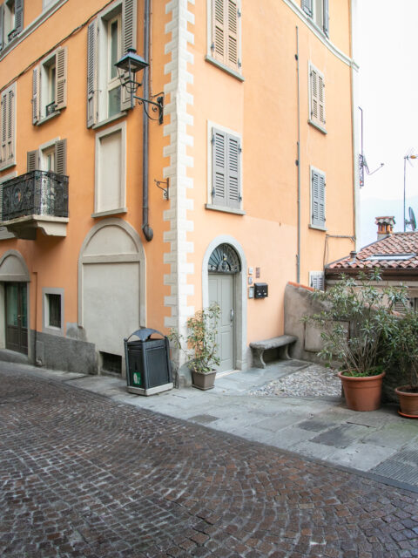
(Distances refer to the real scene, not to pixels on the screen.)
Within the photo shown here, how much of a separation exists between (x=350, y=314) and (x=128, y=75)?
6.30m

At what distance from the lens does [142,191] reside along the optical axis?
8.20 m

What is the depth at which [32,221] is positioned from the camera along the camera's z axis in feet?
32.8

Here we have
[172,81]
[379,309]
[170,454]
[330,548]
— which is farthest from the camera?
[172,81]

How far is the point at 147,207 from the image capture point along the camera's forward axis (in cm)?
805

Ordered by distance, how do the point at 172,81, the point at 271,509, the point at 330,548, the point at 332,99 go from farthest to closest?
the point at 332,99 > the point at 172,81 > the point at 271,509 > the point at 330,548

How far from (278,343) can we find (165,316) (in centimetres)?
301

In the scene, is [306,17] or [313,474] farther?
[306,17]

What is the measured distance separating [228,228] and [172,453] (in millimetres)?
5052

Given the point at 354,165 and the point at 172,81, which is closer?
the point at 172,81

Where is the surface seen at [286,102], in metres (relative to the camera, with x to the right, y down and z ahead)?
(1.98, -4.48, 10.83)

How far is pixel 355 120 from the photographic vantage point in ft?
47.3

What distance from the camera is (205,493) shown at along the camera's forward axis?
12.6 ft

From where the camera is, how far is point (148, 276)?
814 centimetres

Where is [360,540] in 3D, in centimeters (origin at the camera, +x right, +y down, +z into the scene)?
(109, 188, 307)

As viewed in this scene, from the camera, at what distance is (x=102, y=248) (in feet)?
30.7

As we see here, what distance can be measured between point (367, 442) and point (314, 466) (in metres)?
0.90

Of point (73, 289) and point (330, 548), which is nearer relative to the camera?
point (330, 548)

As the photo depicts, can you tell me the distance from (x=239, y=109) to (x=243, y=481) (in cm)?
753

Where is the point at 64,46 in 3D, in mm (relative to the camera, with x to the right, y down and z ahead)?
(-3678, -5887, 10812)

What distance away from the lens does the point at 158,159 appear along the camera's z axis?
7934 mm

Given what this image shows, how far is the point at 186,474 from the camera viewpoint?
425 centimetres

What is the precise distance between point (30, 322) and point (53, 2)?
873cm
